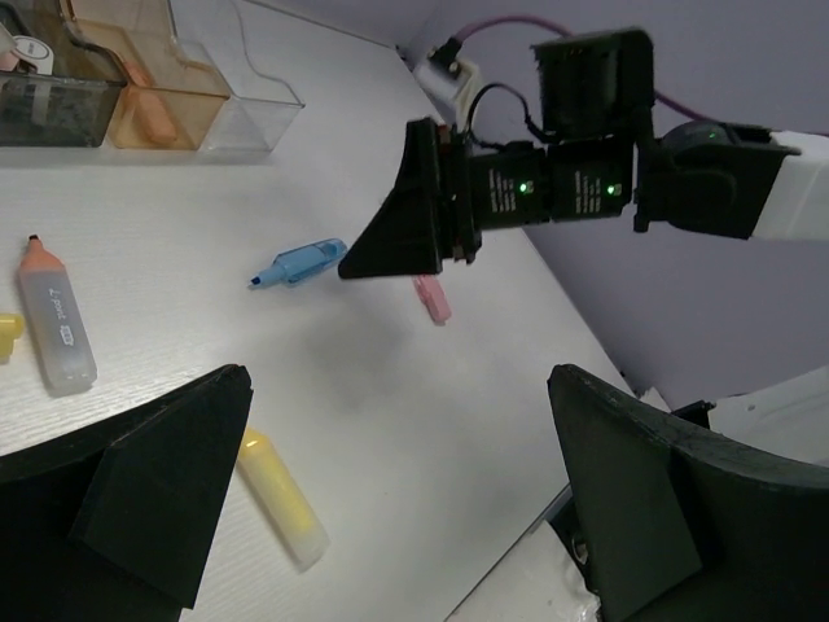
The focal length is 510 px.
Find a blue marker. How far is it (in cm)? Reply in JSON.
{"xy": [294, 266], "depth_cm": 42.6}
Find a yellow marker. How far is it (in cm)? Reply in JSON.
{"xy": [268, 478], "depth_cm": 32.0}
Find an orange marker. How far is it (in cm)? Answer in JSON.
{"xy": [53, 311], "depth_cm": 28.7}
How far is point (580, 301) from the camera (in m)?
0.821
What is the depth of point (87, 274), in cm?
32.5
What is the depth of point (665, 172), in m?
0.308
